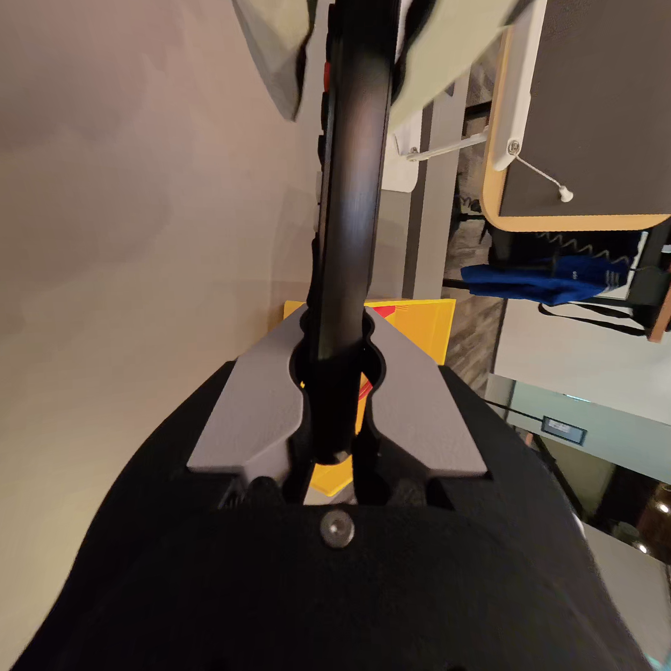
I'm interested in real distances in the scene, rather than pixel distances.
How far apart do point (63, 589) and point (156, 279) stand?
0.747 ft

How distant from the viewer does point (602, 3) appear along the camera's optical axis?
248 millimetres

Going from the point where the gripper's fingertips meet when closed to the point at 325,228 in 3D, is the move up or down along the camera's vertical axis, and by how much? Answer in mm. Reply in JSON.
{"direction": "up", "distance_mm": 19}

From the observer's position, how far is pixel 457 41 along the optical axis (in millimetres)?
85

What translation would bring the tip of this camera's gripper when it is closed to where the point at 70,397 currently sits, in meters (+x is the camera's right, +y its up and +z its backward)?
(-0.194, -0.060, -0.053)

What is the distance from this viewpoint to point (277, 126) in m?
0.276

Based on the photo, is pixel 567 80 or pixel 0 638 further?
pixel 567 80

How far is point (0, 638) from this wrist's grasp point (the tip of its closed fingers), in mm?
346

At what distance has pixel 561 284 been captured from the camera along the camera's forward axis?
1.566m

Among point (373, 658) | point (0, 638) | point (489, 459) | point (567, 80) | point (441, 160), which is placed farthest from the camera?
point (441, 160)

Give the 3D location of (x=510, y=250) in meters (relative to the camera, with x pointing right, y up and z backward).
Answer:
(0.975, 0.473, -1.570)

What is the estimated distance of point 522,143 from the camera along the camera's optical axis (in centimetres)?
28.5

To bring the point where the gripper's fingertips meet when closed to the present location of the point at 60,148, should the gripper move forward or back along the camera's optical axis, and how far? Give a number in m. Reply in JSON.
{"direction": "forward", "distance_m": 0.022}

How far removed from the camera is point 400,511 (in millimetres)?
52

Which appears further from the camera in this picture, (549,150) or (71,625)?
(549,150)

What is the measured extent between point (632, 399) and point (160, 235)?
518.3 centimetres

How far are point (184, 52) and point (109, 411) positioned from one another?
28.1 cm

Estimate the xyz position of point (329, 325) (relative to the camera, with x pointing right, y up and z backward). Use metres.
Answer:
(-0.002, 0.003, -0.094)

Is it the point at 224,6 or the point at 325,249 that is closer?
the point at 325,249

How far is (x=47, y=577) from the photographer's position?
0.220m

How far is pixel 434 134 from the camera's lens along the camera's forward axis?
49.2 cm

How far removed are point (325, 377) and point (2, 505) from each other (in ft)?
0.862

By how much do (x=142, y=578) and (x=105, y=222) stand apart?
0.235m

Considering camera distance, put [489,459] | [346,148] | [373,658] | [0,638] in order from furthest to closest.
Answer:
1. [0,638]
2. [346,148]
3. [489,459]
4. [373,658]

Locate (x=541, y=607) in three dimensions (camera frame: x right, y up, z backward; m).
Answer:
(0.030, -0.040, -0.041)

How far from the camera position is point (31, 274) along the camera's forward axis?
178 mm

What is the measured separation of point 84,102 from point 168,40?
79mm
